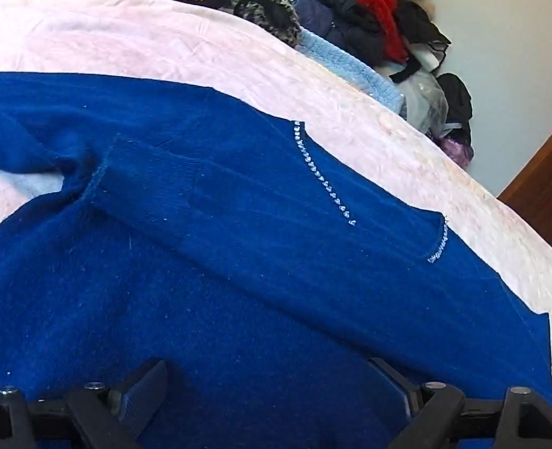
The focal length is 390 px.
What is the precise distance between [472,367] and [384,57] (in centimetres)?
175.5

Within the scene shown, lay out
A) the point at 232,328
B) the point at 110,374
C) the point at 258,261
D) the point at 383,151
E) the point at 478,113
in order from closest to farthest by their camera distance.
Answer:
1. the point at 110,374
2. the point at 232,328
3. the point at 258,261
4. the point at 383,151
5. the point at 478,113

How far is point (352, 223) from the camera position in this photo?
293mm

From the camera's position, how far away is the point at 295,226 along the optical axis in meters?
0.253

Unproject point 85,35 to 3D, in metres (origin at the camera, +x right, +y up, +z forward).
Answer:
(-0.192, 0.201, 0.338)

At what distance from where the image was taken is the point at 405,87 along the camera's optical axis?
174.3 centimetres

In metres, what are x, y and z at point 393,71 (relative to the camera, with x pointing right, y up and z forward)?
(0.564, 0.751, 1.754)

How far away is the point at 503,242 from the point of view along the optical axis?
1.654 ft

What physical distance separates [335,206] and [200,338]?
0.567 feet

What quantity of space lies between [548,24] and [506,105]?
60.1cm

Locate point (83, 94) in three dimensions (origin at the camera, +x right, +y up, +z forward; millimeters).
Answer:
(-138, 98, 253)

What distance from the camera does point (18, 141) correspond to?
17.4cm

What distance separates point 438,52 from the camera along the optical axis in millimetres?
1862

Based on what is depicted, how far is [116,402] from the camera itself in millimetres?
90

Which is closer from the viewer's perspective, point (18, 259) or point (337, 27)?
point (18, 259)

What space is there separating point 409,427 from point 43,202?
177mm

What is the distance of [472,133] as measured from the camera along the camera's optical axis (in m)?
2.126

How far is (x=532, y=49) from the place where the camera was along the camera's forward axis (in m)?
1.750

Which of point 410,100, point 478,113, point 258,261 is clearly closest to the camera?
point 258,261

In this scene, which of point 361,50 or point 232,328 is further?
point 361,50

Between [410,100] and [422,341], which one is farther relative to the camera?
[410,100]

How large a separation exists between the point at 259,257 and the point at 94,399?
5.44 inches

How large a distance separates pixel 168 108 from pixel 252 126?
0.073 m
